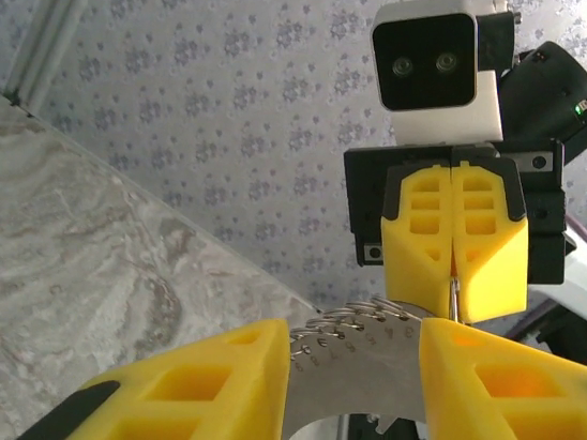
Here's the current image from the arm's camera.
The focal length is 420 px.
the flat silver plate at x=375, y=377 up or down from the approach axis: down
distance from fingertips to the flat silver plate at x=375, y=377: 0.033m
